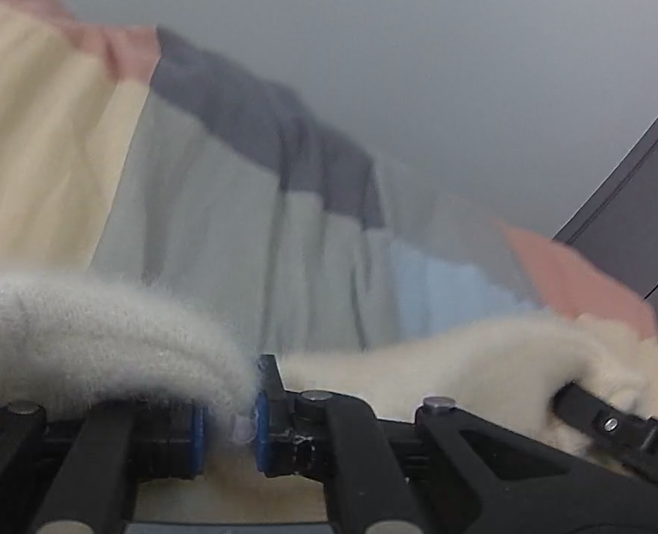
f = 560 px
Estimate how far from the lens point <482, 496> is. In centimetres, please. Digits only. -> 7.1
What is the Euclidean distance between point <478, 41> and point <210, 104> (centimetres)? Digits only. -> 114.9
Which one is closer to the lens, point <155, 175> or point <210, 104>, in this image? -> point <155, 175>
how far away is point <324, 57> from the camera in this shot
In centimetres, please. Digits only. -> 123.3
